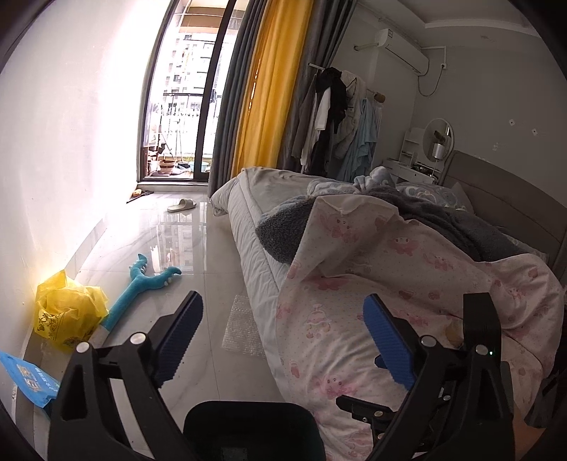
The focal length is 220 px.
> Can you estimate how far point (169, 200) is from point (277, 404) (feet)?
Roughly 5.8 feet.
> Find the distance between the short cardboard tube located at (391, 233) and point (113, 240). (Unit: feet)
This image doesn't seem to have a short cardboard tube in it.
> Point (186, 203) farther than the pink-printed quilt located at (390, 284) by (feet)?
Roughly 4.0 feet.
> Seen from the camera, which is farther off, point (244, 173) or the slipper located at (181, 205)?
The slipper located at (181, 205).
> depth from camera for point (270, 93)
(Unit: feet)
Roughly 5.2 feet.
